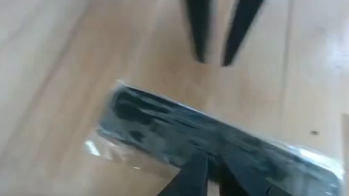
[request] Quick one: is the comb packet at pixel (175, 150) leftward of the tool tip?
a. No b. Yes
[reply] b.
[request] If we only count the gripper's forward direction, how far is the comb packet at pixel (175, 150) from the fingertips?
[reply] 0.4 in.
